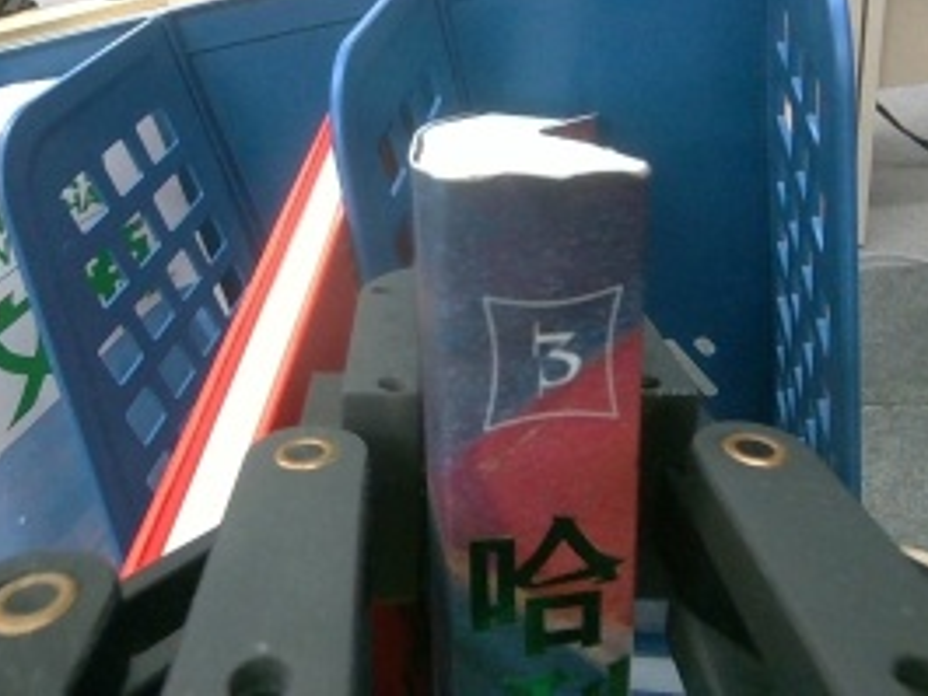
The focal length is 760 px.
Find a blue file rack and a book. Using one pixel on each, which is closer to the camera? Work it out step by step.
Blue file rack: at (649, 15), depth ~ 19.5 cm
Book: at (530, 197), depth ~ 6.2 cm
Compare the depths: 6.2 < 19.5
Answer: book
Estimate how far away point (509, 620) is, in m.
0.073
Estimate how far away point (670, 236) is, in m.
0.230
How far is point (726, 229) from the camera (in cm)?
22.3
